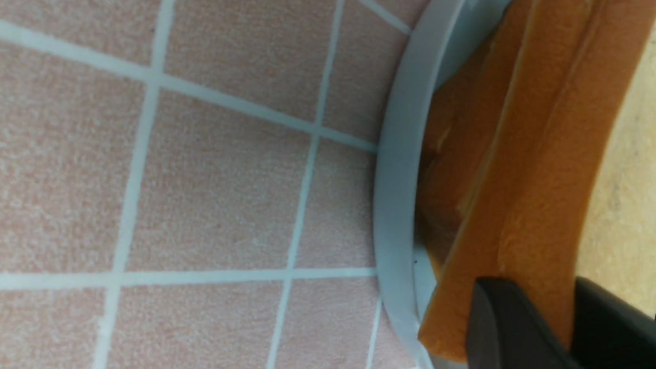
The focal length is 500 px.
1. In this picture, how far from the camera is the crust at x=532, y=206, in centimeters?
It's 10.9 cm away.
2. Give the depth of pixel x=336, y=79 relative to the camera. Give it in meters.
Pixel x=336, y=79 sits about 0.139 m away.
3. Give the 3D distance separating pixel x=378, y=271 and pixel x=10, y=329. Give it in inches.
Straight line: 4.0 in.
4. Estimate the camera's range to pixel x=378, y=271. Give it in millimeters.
Approximately 160 mm.
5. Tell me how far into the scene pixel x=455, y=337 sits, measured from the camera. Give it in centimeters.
Around 11.6 cm.
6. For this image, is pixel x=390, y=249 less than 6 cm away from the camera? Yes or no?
no
